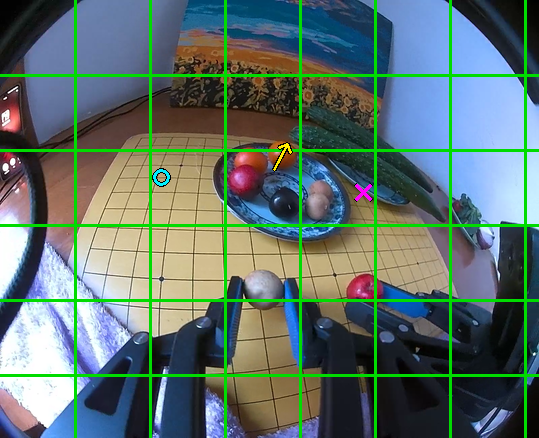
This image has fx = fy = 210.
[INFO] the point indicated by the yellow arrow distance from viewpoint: 8.8 in
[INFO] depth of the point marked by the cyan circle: 7.8 in
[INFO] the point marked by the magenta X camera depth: 9.6 in
